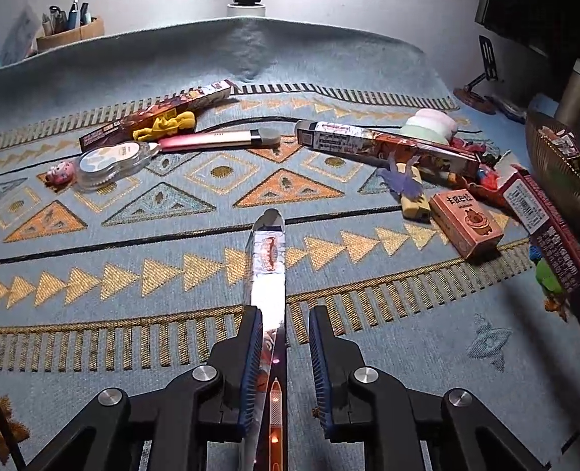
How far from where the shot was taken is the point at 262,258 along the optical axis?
170 millimetres

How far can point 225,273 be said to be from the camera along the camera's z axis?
0.18 meters

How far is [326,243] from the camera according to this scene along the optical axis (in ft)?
0.68

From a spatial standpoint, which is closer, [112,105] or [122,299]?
[122,299]

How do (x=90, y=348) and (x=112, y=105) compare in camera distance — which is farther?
(x=112, y=105)

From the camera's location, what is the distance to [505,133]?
1.336 ft

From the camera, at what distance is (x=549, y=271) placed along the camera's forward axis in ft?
0.62

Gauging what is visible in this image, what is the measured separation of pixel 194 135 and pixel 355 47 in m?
0.27

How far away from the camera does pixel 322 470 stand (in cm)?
11.3

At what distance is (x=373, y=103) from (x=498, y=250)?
0.838ft

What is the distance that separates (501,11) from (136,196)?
0.54 m

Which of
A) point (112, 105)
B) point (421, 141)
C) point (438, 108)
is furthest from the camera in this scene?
point (438, 108)

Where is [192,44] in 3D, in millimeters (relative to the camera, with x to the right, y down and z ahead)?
(-110, -217, 293)

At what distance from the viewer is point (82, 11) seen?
0.823 ft

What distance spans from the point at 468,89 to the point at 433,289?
500mm

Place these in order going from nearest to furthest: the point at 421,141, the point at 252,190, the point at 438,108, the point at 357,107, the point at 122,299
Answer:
the point at 122,299 → the point at 252,190 → the point at 421,141 → the point at 357,107 → the point at 438,108

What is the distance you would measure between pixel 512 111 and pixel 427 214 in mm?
493

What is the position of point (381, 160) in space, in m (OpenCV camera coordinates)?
(0.088, -0.072, 0.284)

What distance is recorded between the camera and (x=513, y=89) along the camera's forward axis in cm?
51.7

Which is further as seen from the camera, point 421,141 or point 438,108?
point 438,108

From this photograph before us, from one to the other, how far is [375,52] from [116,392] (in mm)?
471

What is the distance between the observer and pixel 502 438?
0.156 ft

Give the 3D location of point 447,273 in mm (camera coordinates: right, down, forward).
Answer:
(112, 26, 198)
